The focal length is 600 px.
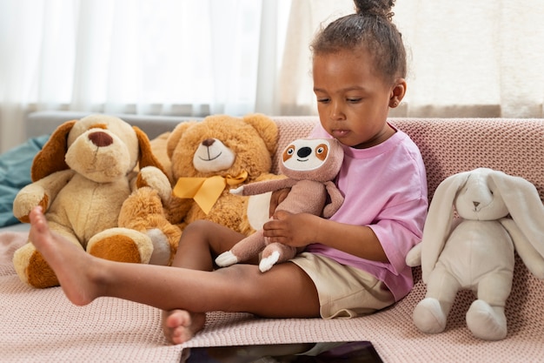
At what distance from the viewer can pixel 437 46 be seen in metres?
1.76

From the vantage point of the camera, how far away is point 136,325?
1.09m

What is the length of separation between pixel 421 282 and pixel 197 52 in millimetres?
1292

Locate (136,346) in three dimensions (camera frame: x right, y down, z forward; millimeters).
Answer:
(-222, 269, 979)

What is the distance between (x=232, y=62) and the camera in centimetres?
209

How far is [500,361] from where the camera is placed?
896 mm

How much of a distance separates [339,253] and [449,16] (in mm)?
908

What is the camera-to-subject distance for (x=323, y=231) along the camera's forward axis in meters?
1.12

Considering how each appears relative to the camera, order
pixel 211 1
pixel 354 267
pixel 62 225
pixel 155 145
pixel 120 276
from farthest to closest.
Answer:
pixel 211 1 → pixel 155 145 → pixel 62 225 → pixel 354 267 → pixel 120 276

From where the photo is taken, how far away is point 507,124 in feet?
3.92

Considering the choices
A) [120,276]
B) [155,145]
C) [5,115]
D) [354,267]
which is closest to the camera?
[120,276]

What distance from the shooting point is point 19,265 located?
4.21 feet

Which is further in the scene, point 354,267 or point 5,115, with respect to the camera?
point 5,115

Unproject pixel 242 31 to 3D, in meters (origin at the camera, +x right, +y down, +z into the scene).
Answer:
(-0.10, -0.52, 2.09)

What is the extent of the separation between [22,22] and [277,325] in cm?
191

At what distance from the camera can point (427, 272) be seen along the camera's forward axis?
106 cm

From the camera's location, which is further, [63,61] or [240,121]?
[63,61]

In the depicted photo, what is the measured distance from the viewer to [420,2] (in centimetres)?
175

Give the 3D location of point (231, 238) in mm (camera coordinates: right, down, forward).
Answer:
(-88, 124, 1303)

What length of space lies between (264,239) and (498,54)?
0.94 meters

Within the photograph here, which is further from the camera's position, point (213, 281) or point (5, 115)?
point (5, 115)

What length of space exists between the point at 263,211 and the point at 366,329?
1.26 feet

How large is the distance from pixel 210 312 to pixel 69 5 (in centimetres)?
166
